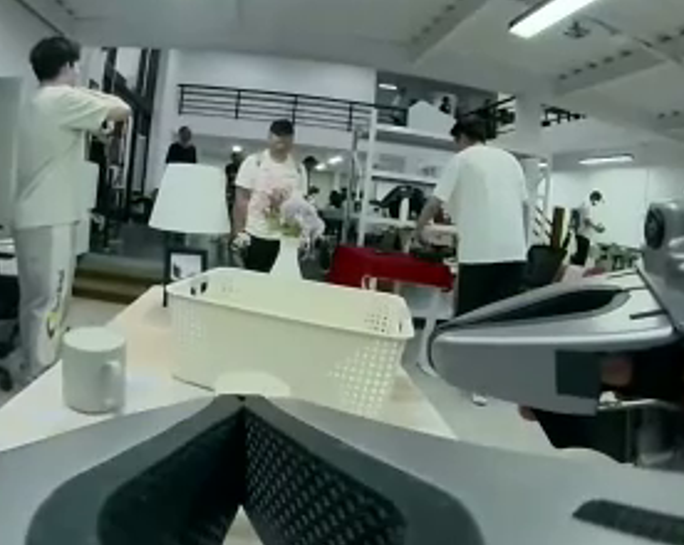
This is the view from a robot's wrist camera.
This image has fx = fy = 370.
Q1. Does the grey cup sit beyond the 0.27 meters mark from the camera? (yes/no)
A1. yes

